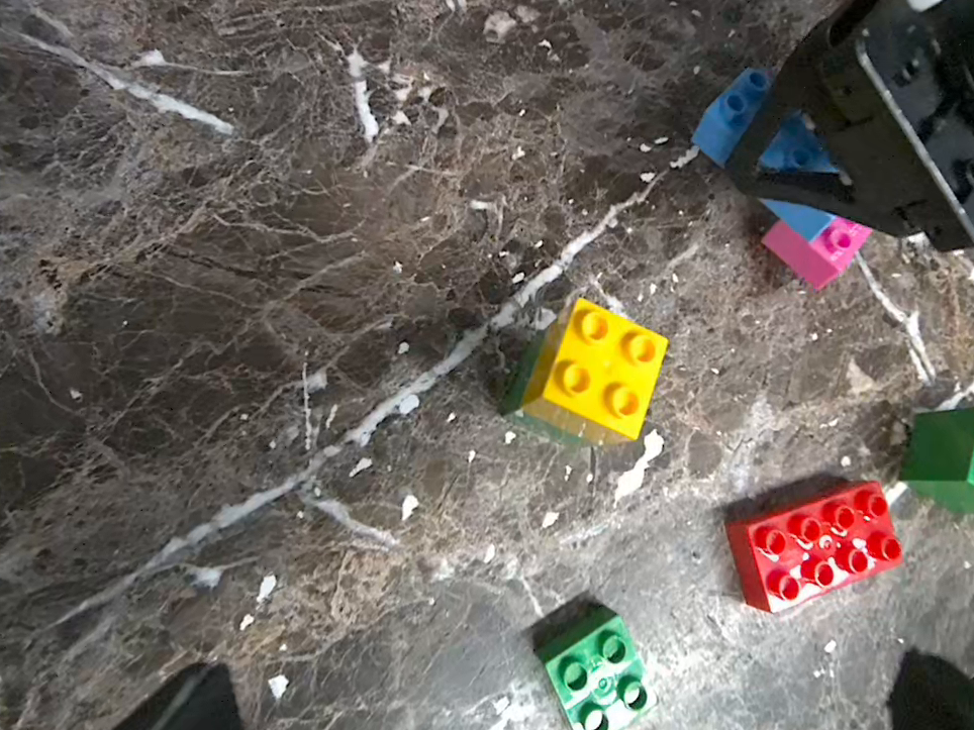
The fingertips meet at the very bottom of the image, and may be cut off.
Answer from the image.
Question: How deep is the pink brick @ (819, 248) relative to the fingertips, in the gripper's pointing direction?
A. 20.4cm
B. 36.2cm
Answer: A

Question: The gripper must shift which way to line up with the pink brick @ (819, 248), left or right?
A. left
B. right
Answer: B

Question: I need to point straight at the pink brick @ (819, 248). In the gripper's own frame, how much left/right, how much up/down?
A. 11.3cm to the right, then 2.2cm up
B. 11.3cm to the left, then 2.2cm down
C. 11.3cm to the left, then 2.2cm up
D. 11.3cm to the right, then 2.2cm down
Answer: D

